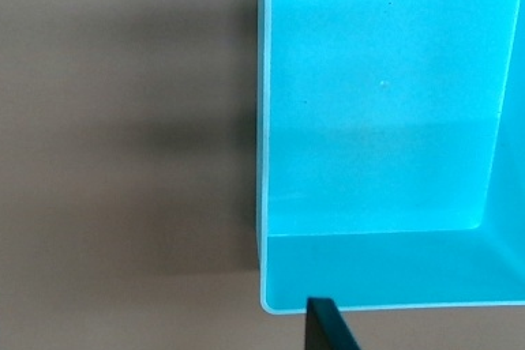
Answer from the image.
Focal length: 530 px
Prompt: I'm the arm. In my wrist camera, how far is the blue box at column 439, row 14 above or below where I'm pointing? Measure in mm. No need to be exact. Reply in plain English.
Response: Viewed through the wrist-mounted camera, the blue box at column 439, row 14 is displaced vertically from the gripper's boresight by 115 mm up.

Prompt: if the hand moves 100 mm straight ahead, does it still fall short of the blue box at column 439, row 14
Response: yes

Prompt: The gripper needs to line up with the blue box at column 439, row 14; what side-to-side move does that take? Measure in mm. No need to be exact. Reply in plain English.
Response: Measured sideways from the fingers, the position of the blue box at column 439, row 14 is 225 mm to the right.

